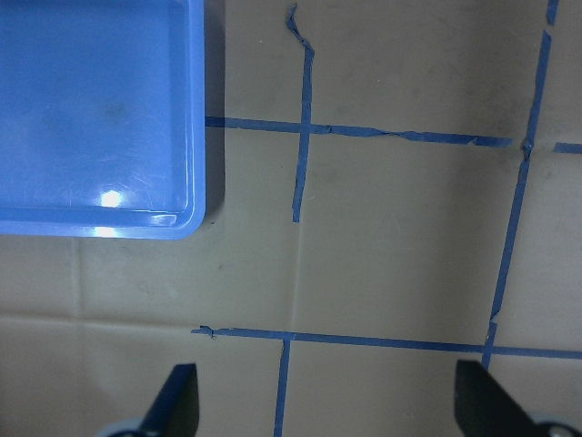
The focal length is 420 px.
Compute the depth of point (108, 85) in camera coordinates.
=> 43.8 centimeters.
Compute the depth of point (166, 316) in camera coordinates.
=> 49.5 centimeters.
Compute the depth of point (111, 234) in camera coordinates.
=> 44.3 centimeters.
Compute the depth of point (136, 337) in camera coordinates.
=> 50.2 centimeters.
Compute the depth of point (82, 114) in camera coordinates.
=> 44.5 centimeters.
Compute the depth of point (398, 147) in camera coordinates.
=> 45.1 centimeters.
